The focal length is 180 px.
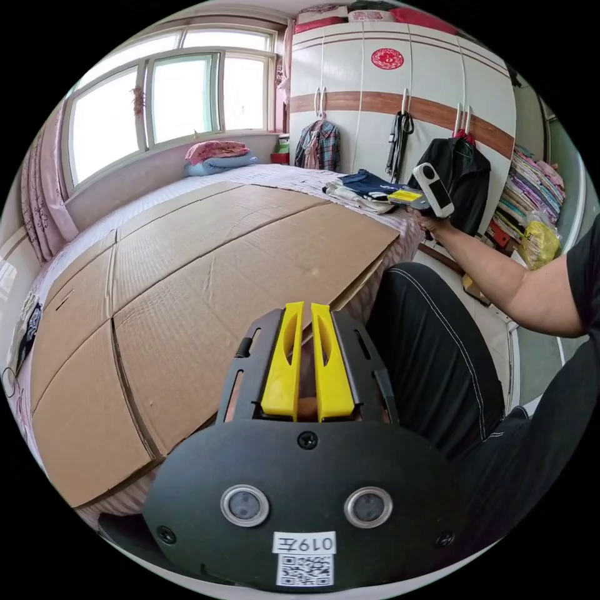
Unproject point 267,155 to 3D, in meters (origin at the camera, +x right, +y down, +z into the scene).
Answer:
(-0.573, -2.356, 2.181)

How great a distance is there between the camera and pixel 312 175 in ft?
3.373

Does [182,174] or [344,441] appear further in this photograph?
[182,174]

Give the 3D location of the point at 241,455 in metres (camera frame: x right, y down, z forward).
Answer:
(-0.019, 0.047, 0.040)

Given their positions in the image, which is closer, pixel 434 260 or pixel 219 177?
pixel 219 177

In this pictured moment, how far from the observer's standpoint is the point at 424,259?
1.643m

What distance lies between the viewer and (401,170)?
4.500 ft

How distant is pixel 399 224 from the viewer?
1.767ft

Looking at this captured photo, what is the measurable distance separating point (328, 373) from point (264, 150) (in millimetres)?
3199

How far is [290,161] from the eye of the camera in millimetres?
2178

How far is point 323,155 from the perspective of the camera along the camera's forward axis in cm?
167.1

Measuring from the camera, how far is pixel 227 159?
4.587 ft

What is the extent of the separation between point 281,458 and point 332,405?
2.9cm

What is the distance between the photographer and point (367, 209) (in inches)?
22.78

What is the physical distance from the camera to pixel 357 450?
42 millimetres

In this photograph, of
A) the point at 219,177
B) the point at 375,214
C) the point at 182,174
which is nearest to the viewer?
the point at 375,214

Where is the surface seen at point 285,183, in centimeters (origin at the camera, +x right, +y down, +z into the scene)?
(-10.0, -67.8, 85.4)

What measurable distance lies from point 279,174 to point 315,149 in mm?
1129

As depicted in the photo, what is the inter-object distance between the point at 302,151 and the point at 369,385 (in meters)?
2.660

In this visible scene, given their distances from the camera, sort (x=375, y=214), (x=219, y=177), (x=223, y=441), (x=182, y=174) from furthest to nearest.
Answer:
(x=182, y=174) > (x=219, y=177) > (x=375, y=214) > (x=223, y=441)

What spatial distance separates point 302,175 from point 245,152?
45.25 inches

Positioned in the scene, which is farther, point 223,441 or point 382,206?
point 382,206

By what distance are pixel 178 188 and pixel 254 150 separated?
5.411ft
